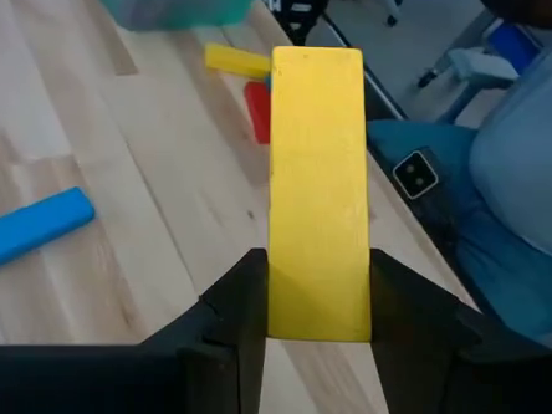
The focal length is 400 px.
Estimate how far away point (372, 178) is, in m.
0.471
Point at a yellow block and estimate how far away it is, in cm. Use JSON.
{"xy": [318, 241], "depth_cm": 9.9}
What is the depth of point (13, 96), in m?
0.323
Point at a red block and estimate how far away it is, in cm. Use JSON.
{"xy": [255, 91], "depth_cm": 43.8}
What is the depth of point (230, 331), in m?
0.062
